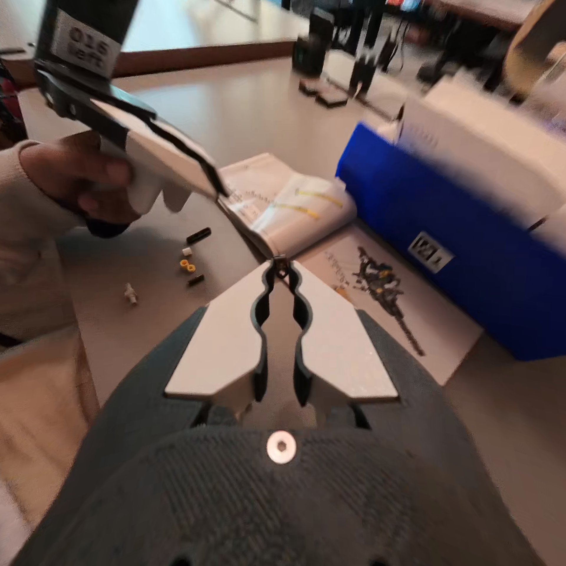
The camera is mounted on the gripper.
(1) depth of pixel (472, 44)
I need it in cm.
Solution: about 128.4cm
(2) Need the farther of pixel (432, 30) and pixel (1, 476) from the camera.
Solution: pixel (432, 30)
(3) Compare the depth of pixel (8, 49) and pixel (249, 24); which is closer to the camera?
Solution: pixel (8, 49)
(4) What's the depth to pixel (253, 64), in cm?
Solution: about 57.4cm
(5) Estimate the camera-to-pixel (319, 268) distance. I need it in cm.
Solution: about 26.4cm
